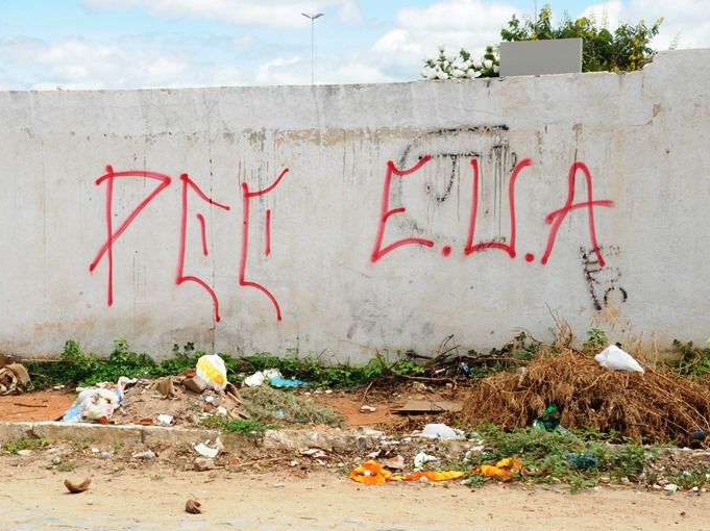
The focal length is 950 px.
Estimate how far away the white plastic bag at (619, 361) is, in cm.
645.3
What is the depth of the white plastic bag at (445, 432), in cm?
625.4
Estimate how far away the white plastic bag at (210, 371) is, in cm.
736.3
